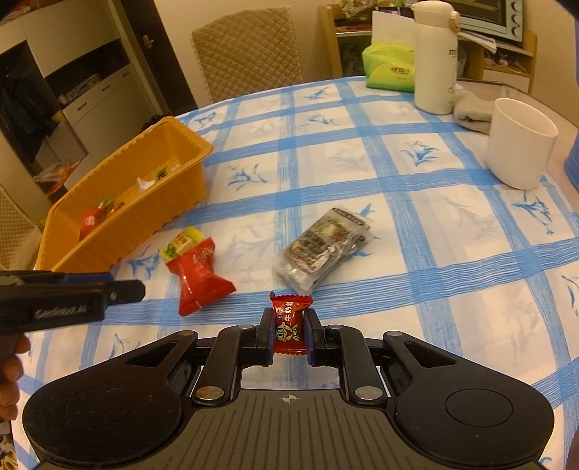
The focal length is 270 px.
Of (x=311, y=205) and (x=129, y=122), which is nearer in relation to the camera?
(x=311, y=205)

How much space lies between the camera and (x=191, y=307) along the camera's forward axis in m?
0.21

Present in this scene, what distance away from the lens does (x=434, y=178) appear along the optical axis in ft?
0.84

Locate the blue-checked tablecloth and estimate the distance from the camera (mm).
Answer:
(416, 224), 228 mm

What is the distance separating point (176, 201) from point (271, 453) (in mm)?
294

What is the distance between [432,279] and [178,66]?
3.24 metres

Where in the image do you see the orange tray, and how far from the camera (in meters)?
[138, 217], 0.262 meters

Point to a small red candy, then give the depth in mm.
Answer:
(291, 324), 137 mm

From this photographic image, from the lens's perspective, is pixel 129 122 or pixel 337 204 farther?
pixel 129 122

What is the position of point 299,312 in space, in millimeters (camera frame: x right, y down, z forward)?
(6, 33, 141)

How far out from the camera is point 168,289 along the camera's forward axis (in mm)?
246

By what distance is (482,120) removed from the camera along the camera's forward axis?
282 mm

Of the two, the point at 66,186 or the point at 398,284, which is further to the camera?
the point at 66,186

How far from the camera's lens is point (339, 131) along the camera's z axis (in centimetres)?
34.7

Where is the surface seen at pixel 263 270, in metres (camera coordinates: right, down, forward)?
(-0.021, 0.018, 0.235)

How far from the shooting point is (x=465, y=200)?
9.13 inches

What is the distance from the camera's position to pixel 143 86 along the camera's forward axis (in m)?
2.32

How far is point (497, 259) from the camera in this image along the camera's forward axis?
0.609 feet

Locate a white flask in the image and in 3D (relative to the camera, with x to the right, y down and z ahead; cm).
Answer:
(436,58), at (21.0, -27.2, 26.9)

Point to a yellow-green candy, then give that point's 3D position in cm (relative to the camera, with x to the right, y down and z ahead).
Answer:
(183, 244), at (-10.7, -0.6, 26.2)

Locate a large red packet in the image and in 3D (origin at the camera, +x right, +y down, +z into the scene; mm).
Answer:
(199, 280), at (-71, 24, 208)

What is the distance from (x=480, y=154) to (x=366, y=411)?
13.84 inches

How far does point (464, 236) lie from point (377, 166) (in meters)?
0.13
